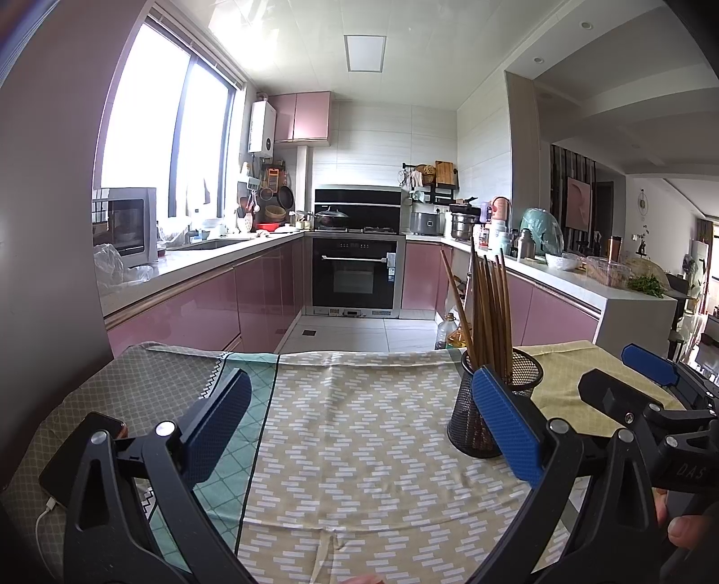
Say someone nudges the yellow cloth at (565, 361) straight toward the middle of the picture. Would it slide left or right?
left
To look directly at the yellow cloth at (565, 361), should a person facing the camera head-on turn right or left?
left
